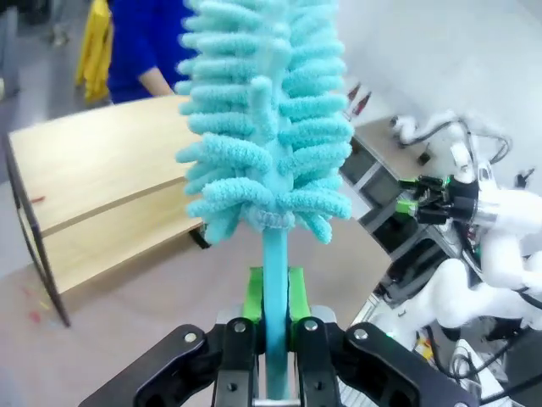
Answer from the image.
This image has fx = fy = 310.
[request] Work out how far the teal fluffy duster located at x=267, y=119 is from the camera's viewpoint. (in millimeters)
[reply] about 107 millimeters
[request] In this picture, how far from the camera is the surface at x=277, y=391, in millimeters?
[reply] about 113 millimeters
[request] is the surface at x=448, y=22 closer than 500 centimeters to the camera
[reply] yes
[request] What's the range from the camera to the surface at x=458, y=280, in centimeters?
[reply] about 81.1 centimeters
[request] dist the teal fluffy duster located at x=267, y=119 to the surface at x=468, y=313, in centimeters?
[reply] about 92.6 centimeters
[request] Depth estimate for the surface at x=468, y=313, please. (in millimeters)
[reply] about 743 millimeters
